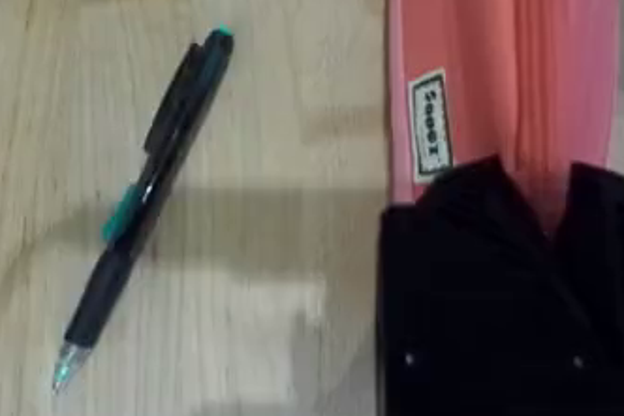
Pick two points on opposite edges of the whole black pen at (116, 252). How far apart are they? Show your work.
True span ≈ 14.7 cm
Edge pixels: (53, 388), (222, 27)
Apparent span = √((222 − 53)² + (388 − 27)²) = 399 px
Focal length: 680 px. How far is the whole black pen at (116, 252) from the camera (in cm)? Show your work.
Distance = focal length × true span ÷ apparent span = 680 × 14.7 ÷ 399 = 25.1 cm
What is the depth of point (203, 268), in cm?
26.1
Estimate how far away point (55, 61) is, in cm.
27.4
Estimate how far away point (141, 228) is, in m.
0.26
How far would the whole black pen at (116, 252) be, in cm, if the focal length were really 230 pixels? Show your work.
Distance = focal length × true span ÷ apparent span = 230 × 14.7 ÷ 399 = 8.5 cm
